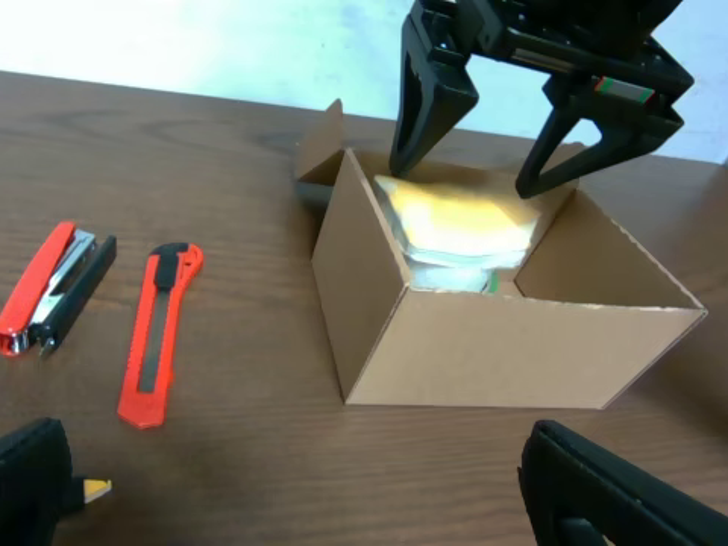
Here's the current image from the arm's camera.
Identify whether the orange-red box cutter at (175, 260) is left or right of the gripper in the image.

Left

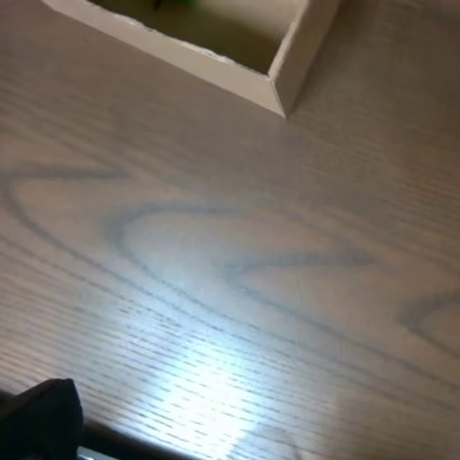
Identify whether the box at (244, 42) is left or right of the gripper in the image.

Left

